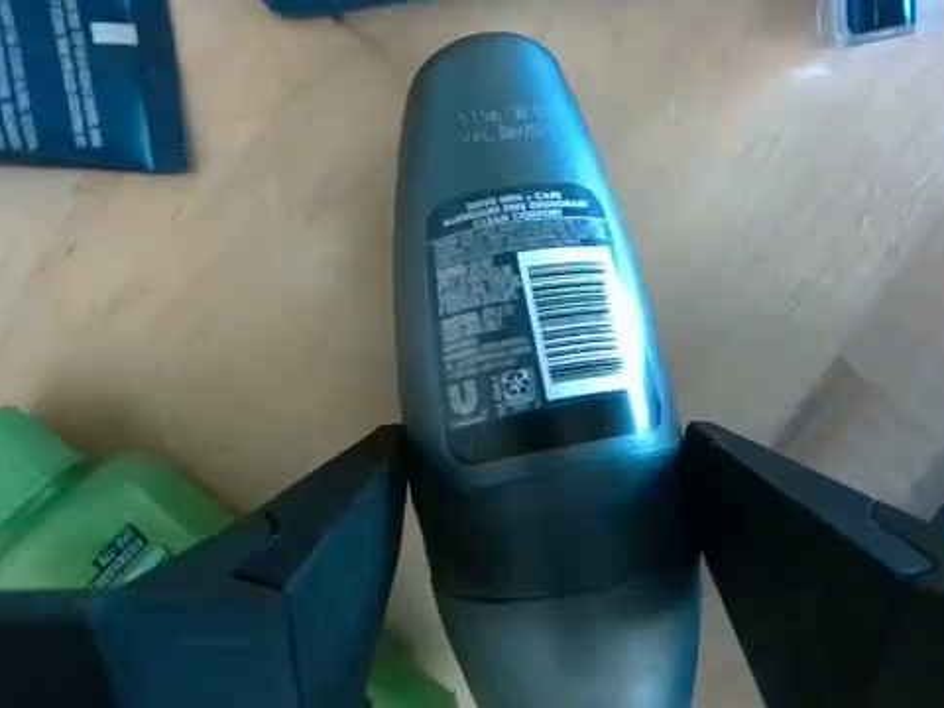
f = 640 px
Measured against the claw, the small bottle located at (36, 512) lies left.
